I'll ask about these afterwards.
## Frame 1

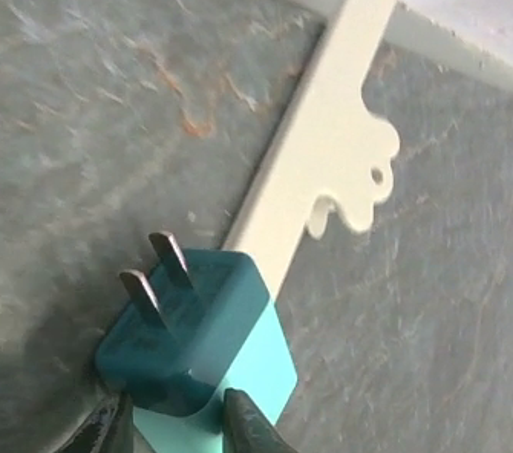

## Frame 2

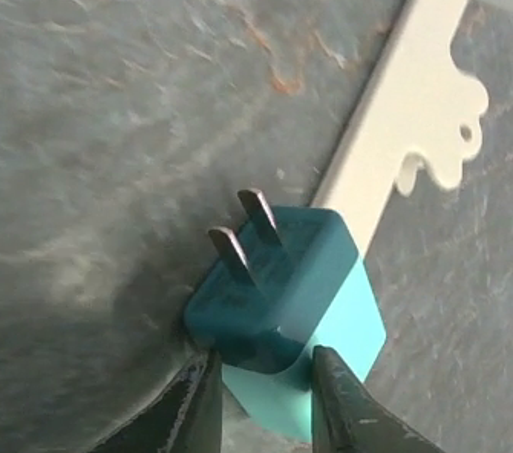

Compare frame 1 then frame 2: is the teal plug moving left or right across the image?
Right

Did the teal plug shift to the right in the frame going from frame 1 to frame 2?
Yes

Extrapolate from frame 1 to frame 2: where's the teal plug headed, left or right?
Right

